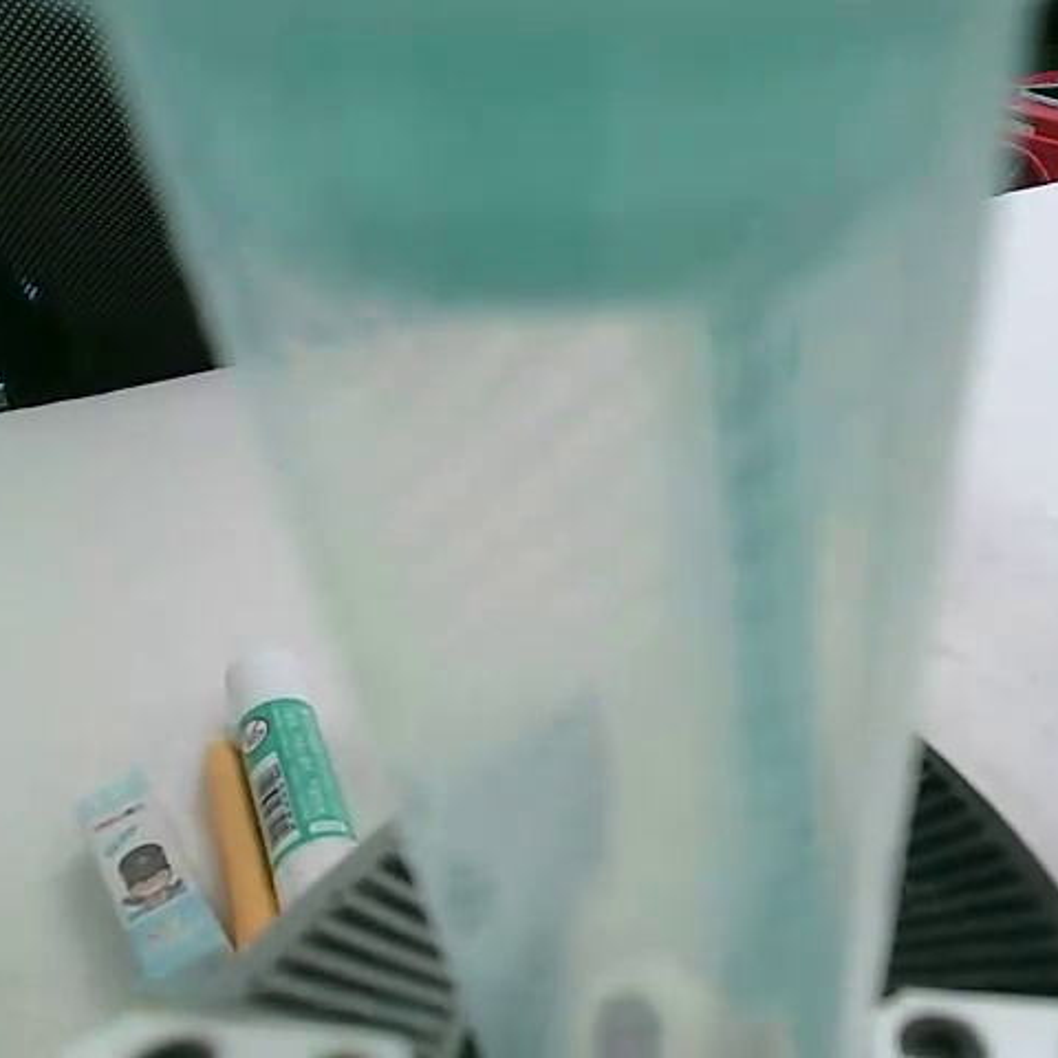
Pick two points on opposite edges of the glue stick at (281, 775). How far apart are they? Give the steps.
True span ~ 1.7 cm
Edge pixels: (251, 784), (329, 762)
Span in pixels = sqrt((329 - 251)**2 + (784 - 762)**2) = 81 px
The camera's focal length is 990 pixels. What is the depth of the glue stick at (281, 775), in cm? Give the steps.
Distance = focal length * true span / span in pixels = 990 * 1.7 / 81 = 20.8 cm
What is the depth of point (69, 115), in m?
0.51
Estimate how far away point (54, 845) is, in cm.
23.0
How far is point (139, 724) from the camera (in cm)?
25.8
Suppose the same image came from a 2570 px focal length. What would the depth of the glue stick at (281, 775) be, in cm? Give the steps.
Distance = focal length * true span / span in pixels = 2570 * 1.7 / 81 = 53.9 cm
